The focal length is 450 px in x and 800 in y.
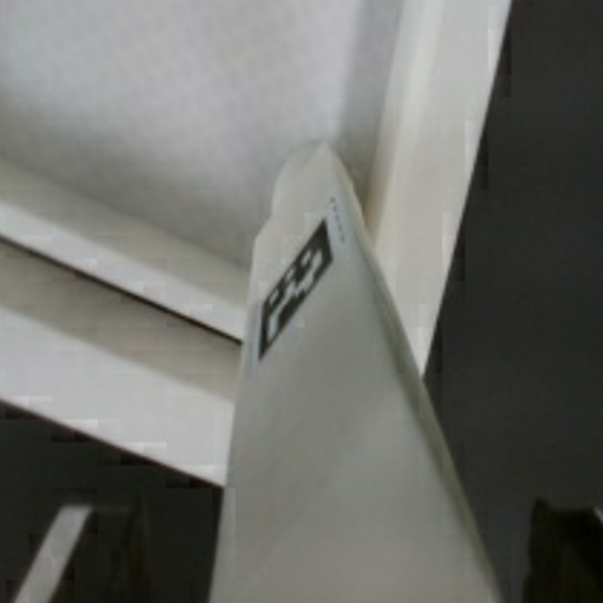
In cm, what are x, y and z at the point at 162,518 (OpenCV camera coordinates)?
(-6.3, 5.5, 20.6)

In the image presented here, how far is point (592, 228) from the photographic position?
0.615ft

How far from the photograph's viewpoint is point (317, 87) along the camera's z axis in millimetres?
170

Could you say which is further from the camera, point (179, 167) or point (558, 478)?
point (558, 478)

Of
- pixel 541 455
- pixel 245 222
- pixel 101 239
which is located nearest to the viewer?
pixel 101 239

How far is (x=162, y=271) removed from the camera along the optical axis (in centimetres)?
15.5

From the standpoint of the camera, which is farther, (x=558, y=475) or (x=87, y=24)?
(x=558, y=475)

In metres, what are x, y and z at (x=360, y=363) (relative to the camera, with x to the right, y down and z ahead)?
(0.008, 0.005, 0.064)

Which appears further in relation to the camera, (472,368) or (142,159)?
(472,368)

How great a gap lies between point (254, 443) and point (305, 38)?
4.43 inches

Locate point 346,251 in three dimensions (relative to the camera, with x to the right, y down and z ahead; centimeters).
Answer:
(0.9, -0.6, 8.9)

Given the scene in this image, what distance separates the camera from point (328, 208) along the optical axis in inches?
4.38

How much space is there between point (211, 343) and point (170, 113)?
0.165 ft

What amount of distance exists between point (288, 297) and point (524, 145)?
0.12m

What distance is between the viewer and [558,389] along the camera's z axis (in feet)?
0.66

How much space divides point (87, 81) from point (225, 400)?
8.2 centimetres

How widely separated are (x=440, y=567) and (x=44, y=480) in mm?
194

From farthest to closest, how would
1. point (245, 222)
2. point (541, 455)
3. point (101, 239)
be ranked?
point (541, 455)
point (245, 222)
point (101, 239)

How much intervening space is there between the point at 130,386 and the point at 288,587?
121mm

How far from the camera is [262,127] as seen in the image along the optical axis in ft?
0.56

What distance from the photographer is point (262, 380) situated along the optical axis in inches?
3.48

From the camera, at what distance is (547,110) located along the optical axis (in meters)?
0.18

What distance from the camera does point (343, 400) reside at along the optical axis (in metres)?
0.06
